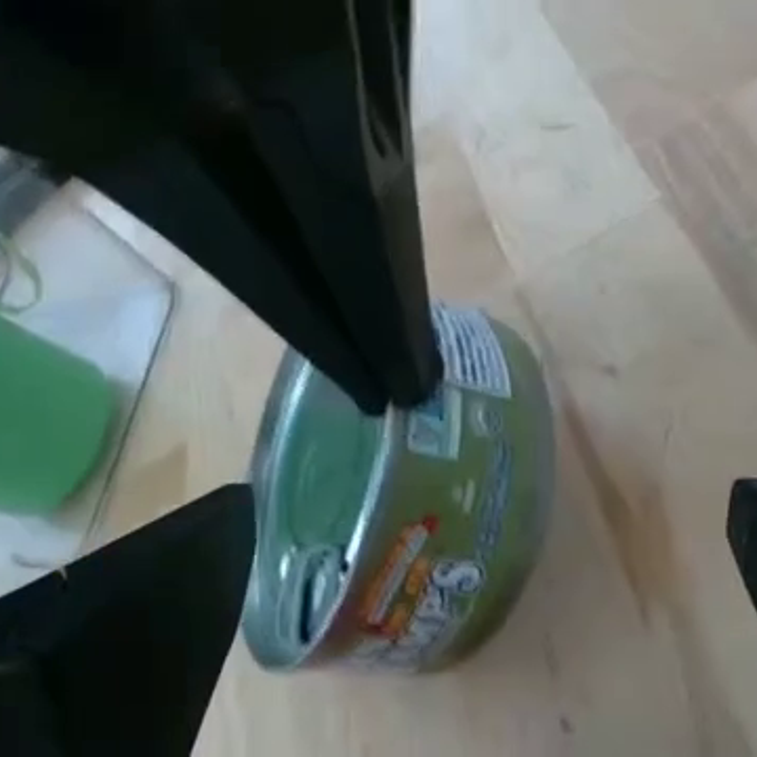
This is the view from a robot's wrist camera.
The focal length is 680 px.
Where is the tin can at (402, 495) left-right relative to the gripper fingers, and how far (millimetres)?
Left: 14 millimetres.
